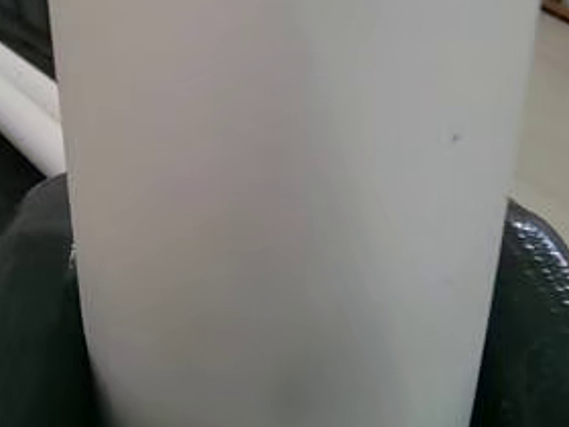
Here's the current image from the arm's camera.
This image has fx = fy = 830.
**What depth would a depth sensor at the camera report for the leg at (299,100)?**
0.053 m

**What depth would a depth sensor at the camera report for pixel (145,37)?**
0.054 m

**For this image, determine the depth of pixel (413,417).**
0.063 m

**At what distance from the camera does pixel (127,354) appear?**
0.061 m

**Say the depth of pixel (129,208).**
0.057 m

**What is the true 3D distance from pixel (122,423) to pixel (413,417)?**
0.022 m

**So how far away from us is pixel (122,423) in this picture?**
0.064 m

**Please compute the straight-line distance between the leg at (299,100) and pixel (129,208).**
0.014 m

